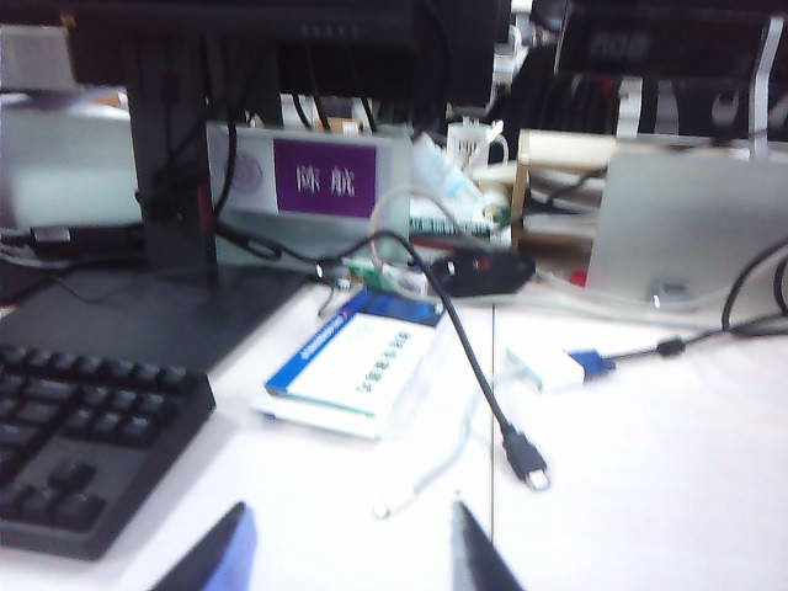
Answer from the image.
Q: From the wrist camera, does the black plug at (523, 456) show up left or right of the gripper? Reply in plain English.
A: To grasp the black plug at (523, 456), the jaws have to slide right.
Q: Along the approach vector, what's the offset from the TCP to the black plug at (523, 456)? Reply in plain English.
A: The axial distance from the jaws to the black plug at (523, 456) is 20.8 cm.
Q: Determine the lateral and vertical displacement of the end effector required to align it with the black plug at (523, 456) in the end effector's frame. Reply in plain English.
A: To center the black plug at (523, 456) on the tool axis, the gripper moves 8.6 cm to the right and 19.1 cm down.
